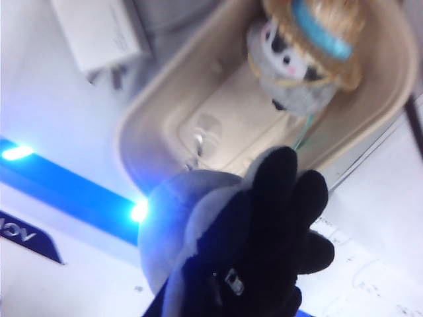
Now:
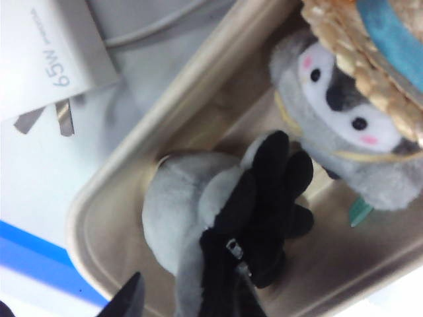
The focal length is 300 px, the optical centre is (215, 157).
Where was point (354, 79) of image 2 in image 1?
[284, 34]
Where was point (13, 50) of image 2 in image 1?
[95, 27]
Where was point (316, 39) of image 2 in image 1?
[268, 20]
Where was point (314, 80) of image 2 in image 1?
[266, 40]
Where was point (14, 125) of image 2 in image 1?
[86, 77]
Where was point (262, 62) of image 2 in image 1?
[242, 42]
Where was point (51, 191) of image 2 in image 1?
[95, 138]
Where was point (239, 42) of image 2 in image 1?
[226, 20]
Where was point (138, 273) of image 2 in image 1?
on the gripper
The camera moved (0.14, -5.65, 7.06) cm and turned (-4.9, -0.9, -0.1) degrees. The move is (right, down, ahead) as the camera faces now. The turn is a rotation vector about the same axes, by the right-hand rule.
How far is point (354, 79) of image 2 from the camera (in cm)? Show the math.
Match in image 1: (284, 34)
Lens distortion: small
Corrected for the turn = (284, 34) rotated by (4.9, 0.9, 0.1) degrees = (292, 2)
Disparity in y = 2 - 79 = -77 px
Pixels from centre = 2 - 157 = -155 px
Depth = (focal length * move down - pixels from centre * move ahead) / disparity = (300 * (-5.65) - (-155) * 7.06) / (-77) = (-1695 - (-1094.3)) / (-77) = -600.7 / (-77) = 7.8 cm
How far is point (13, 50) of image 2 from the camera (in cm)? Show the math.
Match in image 1: (95, 27)
Lens distortion: small
Corrected for the turn = (95, 27) rotated by (4.9, 0.9, 0.1) degrees = (96, -4)
Disparity in x = 96 - 13 = 83 px
Pixels from centre = 96 - 215 = -119 px
Depth = (focal length * move right - pixels from centre * move ahead) / disparity = (300 * 0.14 - (-119) * 7.06) / 83 = (42 - (-840.14)) / 83 = 882.14 / 83 = 10.6 cm
